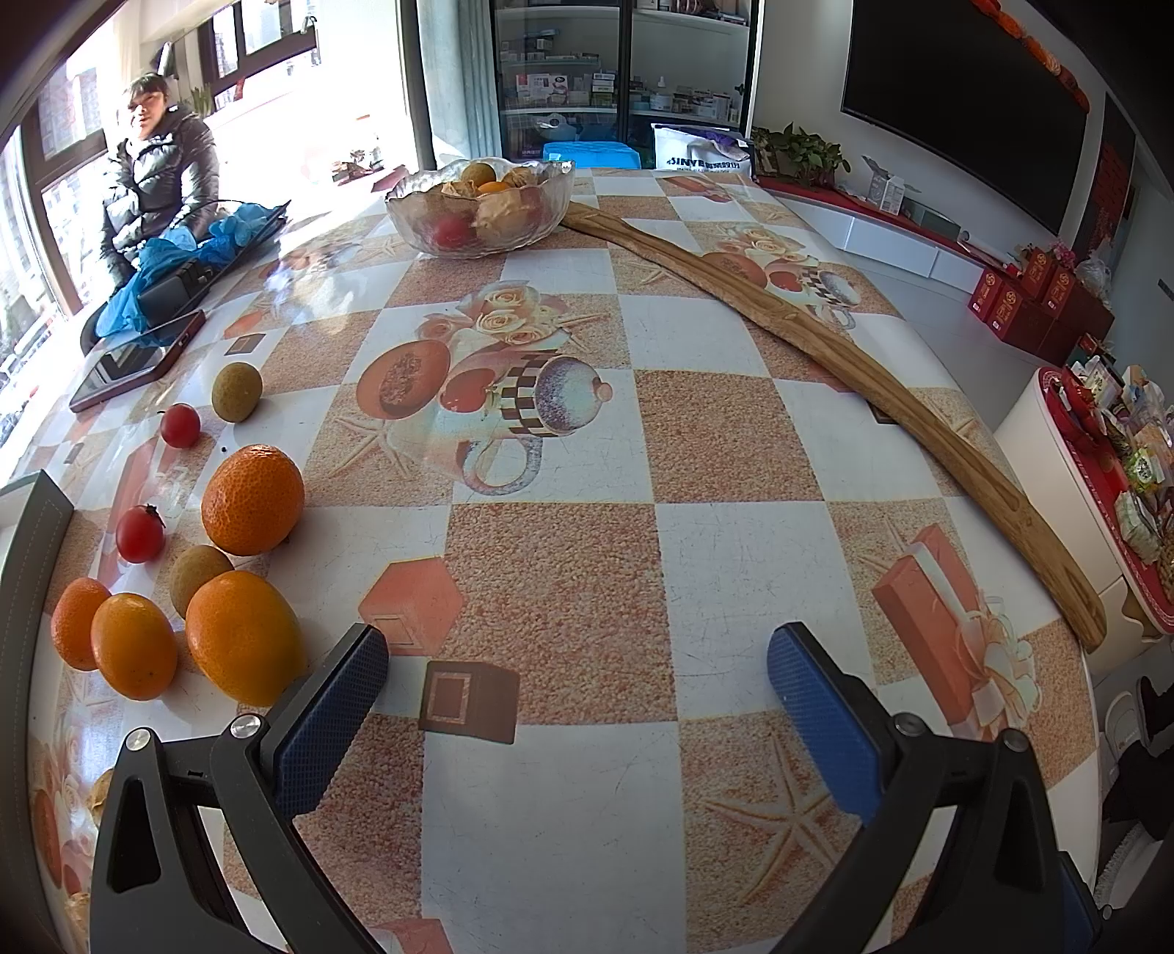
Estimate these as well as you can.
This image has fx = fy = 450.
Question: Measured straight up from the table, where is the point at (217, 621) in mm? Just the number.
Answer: 28

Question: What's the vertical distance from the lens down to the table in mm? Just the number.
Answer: 115

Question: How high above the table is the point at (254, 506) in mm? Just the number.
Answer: 26

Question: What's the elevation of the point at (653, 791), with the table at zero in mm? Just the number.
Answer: 0

